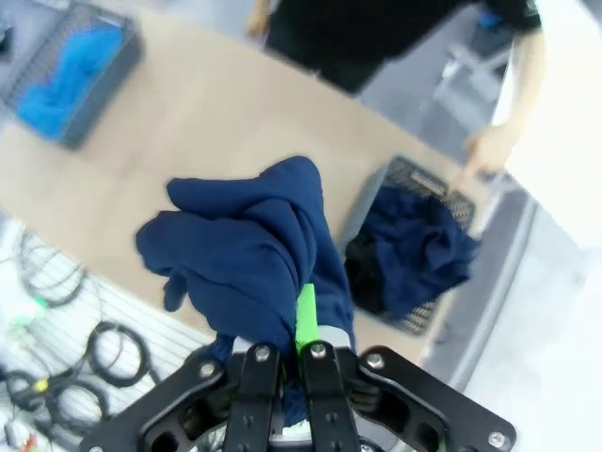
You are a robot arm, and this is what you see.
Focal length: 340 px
Query: For this image, determine the depth of the spot at pixel (x=325, y=198). Report lengths in centimetres. Leave out the unit.
Result: 72
Query: Tell me the distance from the viewpoint to the spot at pixel (x=557, y=124). Report lengths in centimetres. Leave out the unit.
Result: 86
Query: How far away from the viewer does the spot at pixel (x=437, y=188) sit, in centimetres? Leave out the unit.
Result: 67
Query: How far is the spot at pixel (x=427, y=366) from me, looking through this camera, in centimetres? Leave out the unit.
Result: 170
